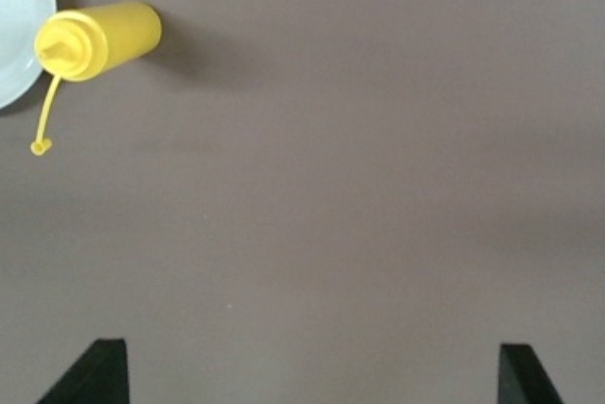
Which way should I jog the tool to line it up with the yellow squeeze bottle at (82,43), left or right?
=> left
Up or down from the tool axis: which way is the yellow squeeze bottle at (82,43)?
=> up
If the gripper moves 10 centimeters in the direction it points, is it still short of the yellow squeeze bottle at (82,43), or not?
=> yes
